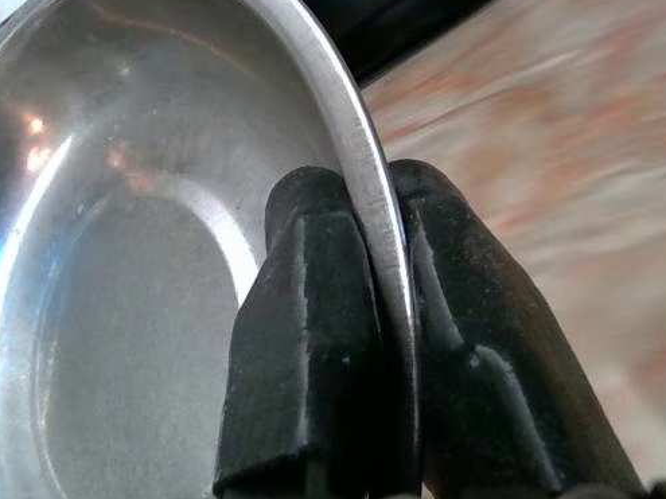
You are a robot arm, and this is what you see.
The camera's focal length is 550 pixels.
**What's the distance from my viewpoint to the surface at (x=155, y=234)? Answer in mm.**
144 mm

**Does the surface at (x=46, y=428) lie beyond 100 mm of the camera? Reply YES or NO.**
YES

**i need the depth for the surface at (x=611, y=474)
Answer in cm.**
6.7 cm

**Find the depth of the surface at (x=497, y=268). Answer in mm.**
66 mm

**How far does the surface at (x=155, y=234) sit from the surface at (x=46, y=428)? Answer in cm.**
7.0 cm

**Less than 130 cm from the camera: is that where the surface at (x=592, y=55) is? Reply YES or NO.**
YES

